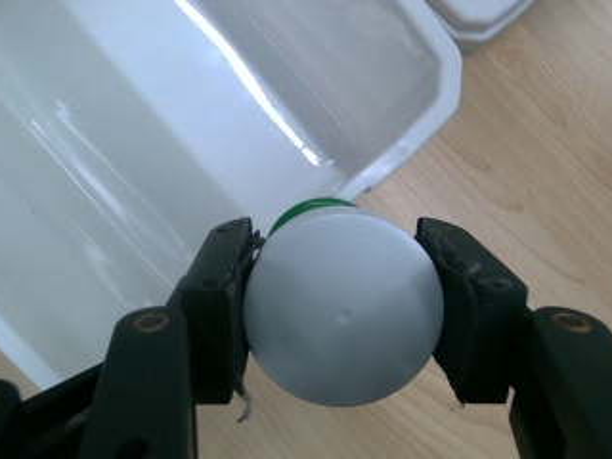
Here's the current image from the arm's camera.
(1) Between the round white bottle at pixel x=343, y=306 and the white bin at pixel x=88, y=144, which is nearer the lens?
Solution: The round white bottle
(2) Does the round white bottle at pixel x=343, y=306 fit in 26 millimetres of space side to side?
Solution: No
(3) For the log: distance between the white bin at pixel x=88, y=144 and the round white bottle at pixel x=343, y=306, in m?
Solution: 0.231 metres
